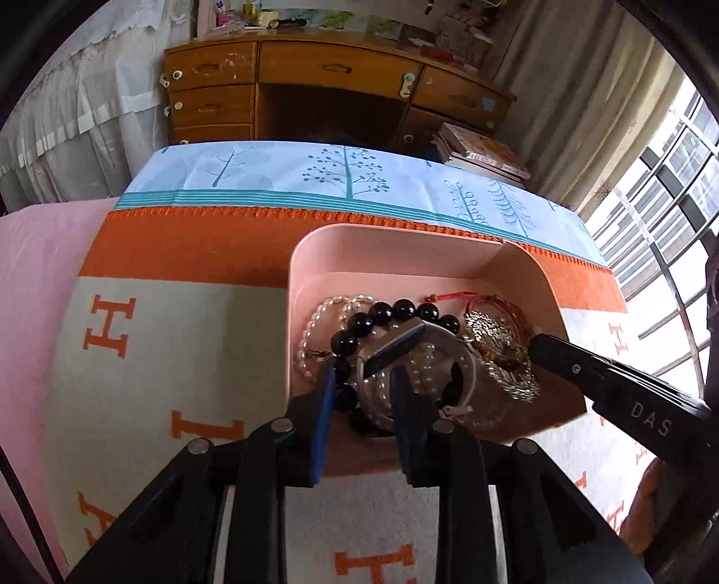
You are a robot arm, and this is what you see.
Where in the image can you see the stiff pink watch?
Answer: 467,371
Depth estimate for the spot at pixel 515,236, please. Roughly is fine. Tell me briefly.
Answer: Estimated at 262 mm.
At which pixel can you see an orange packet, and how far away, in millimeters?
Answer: I'd need a view that shows the orange packet, and this one doesn't.
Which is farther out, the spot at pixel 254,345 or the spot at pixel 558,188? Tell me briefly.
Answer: The spot at pixel 558,188.
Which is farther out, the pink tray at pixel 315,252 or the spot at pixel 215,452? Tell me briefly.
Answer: Probably the pink tray at pixel 315,252.
